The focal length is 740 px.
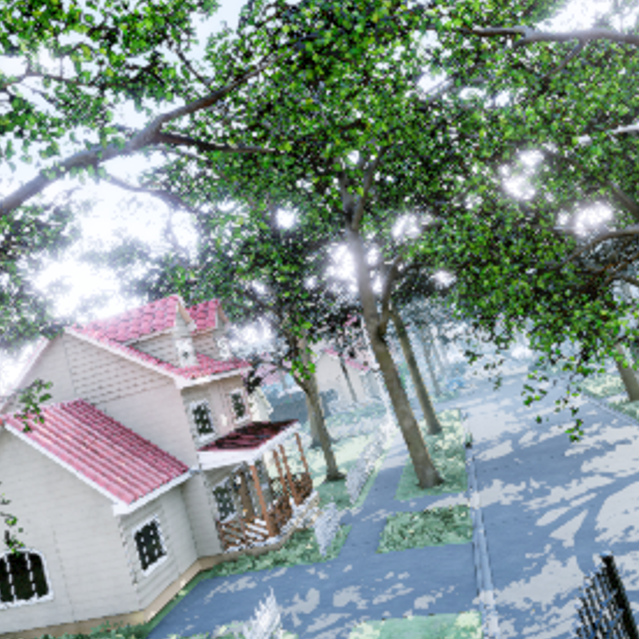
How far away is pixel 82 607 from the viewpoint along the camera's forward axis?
21074mm

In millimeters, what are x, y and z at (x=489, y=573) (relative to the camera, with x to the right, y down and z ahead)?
(3922, 6187, 19944)

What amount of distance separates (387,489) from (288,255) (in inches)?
423

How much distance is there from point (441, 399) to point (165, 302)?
4363 cm

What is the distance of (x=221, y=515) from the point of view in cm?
2655

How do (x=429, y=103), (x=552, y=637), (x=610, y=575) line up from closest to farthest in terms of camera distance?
(x=610, y=575)
(x=552, y=637)
(x=429, y=103)

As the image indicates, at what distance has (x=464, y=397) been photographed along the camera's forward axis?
64.7 meters

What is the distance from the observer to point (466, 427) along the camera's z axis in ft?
154

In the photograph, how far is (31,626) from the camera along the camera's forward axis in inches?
840

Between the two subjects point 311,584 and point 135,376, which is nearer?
point 311,584

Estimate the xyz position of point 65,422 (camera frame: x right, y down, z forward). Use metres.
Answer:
(-8.38, 3.39, 23.40)

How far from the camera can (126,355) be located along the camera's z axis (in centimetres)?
2585

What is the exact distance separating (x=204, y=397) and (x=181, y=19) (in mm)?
20737

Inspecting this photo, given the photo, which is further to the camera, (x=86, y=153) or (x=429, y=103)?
(x=429, y=103)

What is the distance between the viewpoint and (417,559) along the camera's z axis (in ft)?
72.2

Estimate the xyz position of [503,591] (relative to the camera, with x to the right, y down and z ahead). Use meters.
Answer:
(3.92, 6.11, 18.45)

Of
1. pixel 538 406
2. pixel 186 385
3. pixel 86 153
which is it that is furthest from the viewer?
pixel 538 406

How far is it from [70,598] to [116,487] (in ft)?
11.9

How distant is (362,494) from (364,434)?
21952mm

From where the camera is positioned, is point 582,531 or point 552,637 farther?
point 582,531

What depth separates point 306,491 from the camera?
105 feet

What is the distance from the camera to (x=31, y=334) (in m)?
18.8

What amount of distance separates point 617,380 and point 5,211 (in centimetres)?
4632
